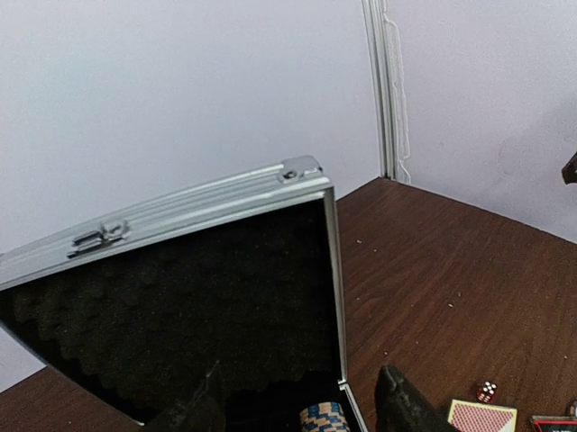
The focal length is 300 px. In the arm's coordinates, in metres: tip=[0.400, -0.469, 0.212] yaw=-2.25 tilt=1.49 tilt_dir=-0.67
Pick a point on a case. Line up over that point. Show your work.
Case: pixel (193, 278)
Going straight down, the gripper lands: below the image
Offset right in the image ≈ -0.060 m
Offset up in the image ≈ 0.068 m
Image right, in the arm's axes = (cos(yaw), sin(yaw)) = (cos(-2.25), sin(-2.25)) = (-0.628, -0.778)
Image up, in the arm's axes = (-sin(yaw), cos(yaw)) = (0.778, -0.628)
Move = offset right * image right + offset up * image up = -0.060 * (-0.628, -0.778) + 0.068 * (0.778, -0.628) = (0.091, 0.004) m
Goal = tip + move = (0.400, -0.469) + (0.091, 0.004) = (0.491, -0.465) m
Length of the move = sqrt(0.091^2 + 0.004^2) = 0.091 m
Lined up to begin with (within 0.02 m)? 0.091 >= 0.02, so no
